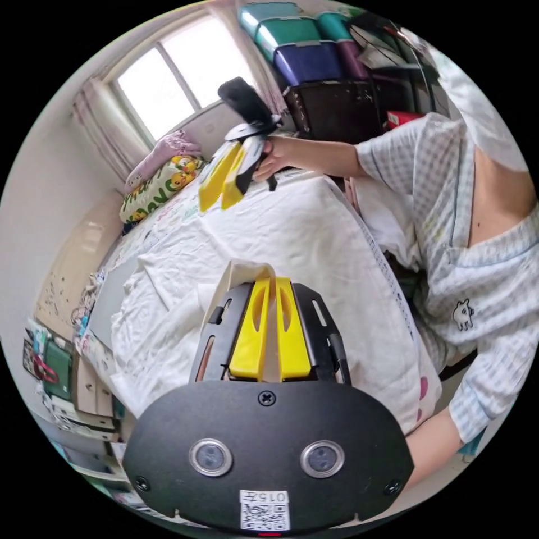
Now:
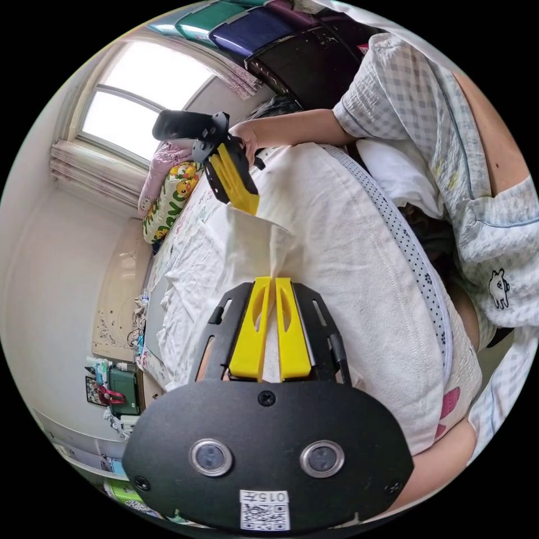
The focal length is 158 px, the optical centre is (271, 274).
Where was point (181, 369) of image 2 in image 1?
[137, 359]
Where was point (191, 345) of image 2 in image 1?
[159, 334]
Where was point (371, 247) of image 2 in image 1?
[363, 268]
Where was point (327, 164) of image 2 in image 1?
[334, 205]
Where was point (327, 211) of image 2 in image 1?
[332, 238]
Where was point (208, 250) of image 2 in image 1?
[201, 243]
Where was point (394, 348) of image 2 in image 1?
[379, 338]
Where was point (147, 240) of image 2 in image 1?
[122, 217]
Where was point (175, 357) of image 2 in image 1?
[131, 345]
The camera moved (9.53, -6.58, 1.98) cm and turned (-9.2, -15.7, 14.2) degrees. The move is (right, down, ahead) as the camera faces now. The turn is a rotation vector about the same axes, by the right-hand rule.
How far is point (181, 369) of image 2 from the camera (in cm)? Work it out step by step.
In image 1: (137, 359)
Lens distortion: too large to triangulate
Depth ≈ 48.3 cm
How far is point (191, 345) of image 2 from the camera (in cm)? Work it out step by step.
In image 1: (159, 334)
Lens distortion: too large to triangulate
Depth ≈ 46.0 cm
